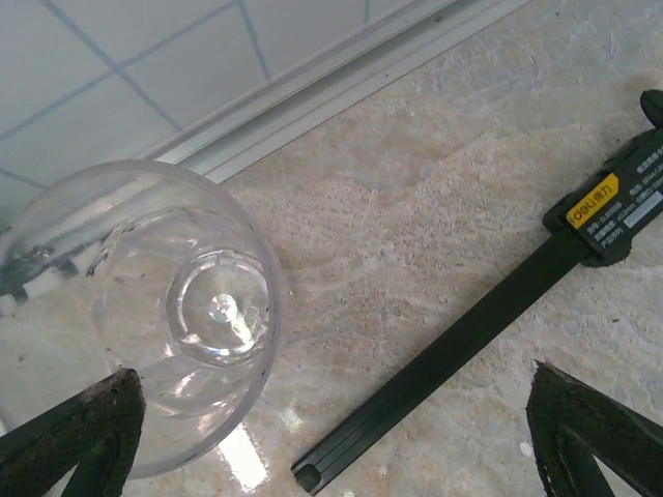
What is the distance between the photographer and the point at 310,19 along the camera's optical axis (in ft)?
0.662

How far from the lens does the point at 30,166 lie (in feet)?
0.644

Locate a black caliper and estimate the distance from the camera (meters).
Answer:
[487,331], 0.178 meters

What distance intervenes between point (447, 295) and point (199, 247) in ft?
0.388

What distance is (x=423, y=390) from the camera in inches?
7.02

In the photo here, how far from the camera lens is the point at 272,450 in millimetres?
186

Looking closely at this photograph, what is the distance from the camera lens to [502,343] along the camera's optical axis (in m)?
0.186

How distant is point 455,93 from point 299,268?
0.116 meters

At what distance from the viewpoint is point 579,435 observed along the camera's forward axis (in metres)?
0.076

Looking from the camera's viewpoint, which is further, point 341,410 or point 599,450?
point 341,410

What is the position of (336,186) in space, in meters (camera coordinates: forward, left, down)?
(0.199, -0.003, -0.031)

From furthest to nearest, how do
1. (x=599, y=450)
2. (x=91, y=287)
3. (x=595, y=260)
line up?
1. (x=91, y=287)
2. (x=595, y=260)
3. (x=599, y=450)

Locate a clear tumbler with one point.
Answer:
(156, 312)

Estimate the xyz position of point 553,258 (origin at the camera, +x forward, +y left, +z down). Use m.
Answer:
(0.177, -0.098, 0.003)

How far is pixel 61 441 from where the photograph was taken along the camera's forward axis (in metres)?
0.067

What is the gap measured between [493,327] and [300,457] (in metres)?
0.105

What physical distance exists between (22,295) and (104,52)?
12.9 centimetres

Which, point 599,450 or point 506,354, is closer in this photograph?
point 599,450

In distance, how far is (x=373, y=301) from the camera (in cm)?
19.2
